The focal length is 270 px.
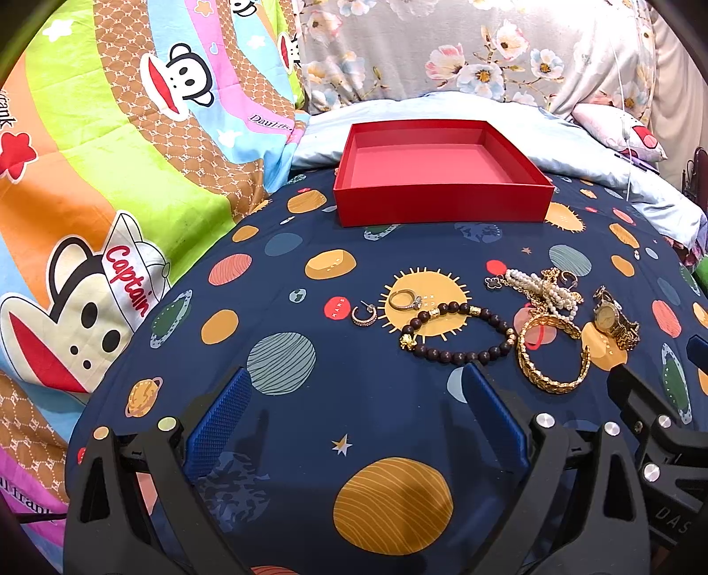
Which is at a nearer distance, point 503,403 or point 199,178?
point 503,403

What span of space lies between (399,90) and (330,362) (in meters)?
1.244

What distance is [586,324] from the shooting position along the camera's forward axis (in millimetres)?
149

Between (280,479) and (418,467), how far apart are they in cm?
7.0

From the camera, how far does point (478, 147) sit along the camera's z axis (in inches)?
15.63

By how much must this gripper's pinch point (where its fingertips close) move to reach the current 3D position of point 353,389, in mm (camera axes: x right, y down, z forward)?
(0, 24, 18)

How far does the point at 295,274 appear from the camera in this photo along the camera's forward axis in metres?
0.238

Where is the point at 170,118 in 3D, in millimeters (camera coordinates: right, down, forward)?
(-317, -291, 320)

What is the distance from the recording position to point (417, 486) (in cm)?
10.2

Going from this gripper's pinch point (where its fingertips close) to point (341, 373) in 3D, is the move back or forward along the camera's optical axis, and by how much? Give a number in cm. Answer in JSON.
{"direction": "forward", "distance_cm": 2.8}

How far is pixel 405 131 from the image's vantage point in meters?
0.406

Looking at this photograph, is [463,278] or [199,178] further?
[199,178]

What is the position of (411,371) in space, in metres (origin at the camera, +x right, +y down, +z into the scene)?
(0.034, 0.050, 0.153)

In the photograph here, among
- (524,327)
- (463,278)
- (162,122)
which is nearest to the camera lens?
(524,327)

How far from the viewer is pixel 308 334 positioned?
184 millimetres

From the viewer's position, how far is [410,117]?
743mm

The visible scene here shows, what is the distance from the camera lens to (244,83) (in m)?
0.540

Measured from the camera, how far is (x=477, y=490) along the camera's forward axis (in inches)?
3.67

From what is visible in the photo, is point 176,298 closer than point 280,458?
No

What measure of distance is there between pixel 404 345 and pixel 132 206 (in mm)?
300

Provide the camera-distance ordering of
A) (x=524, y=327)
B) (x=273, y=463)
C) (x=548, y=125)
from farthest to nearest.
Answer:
(x=548, y=125) → (x=524, y=327) → (x=273, y=463)

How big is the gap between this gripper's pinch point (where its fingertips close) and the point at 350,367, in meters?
0.033

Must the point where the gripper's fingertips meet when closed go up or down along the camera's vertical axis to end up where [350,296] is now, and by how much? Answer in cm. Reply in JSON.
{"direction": "up", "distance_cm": 2.8}

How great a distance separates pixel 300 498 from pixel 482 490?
0.089 metres

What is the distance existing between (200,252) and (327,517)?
312 millimetres

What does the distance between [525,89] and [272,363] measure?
137.9 centimetres

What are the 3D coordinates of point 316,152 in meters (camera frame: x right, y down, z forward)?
(-0.071, -0.254, 0.463)
